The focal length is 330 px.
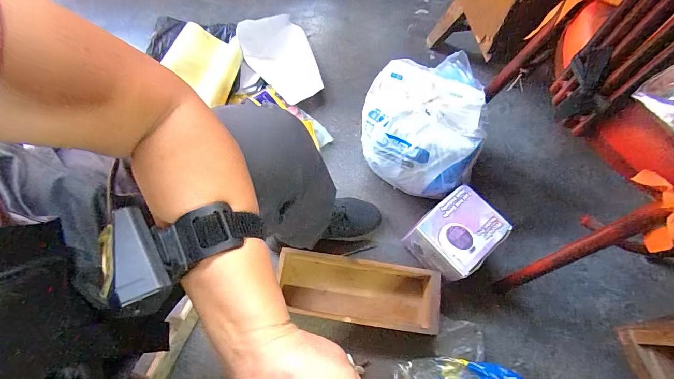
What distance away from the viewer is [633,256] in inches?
29.15

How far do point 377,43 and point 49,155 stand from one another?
32.05 inches

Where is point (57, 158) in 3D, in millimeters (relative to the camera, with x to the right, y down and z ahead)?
(-266, -29, 314)

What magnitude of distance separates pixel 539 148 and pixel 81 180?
90.9 centimetres

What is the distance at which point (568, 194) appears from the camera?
31.08 inches

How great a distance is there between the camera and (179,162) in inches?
9.31

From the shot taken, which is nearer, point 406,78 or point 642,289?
point 406,78

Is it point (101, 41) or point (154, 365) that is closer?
point (101, 41)

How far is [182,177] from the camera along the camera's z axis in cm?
23.5

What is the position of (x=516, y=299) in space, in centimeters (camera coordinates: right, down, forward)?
(37.3, 22.7, 68.4)

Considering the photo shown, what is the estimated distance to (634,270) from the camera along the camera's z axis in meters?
0.72

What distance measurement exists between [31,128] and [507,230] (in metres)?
0.65

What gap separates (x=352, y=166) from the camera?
2.590 feet

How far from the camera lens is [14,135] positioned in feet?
0.62

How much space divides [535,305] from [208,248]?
2.296ft

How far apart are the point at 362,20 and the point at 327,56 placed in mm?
160

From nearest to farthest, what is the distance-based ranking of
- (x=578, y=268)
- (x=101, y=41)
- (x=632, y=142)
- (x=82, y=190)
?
1. (x=101, y=41)
2. (x=82, y=190)
3. (x=632, y=142)
4. (x=578, y=268)

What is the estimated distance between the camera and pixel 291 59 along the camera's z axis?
848 millimetres

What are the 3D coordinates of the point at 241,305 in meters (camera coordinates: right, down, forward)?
(-0.064, 0.078, 0.222)

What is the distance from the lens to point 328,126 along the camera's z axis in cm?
82.4

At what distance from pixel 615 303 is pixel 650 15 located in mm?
614

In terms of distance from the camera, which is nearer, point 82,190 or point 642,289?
point 82,190

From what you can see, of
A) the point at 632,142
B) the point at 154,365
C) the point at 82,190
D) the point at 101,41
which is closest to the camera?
the point at 101,41
